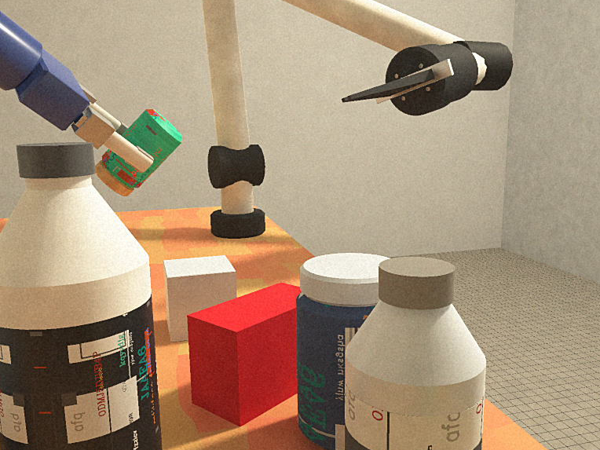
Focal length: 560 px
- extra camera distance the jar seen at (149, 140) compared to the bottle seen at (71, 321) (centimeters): 49.0
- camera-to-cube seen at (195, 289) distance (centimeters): 45.7
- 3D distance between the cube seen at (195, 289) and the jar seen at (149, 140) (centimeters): 31.6
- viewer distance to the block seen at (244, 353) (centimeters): 32.9
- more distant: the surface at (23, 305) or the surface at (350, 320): surface at (350, 320)
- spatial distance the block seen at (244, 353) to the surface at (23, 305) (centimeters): 14.4
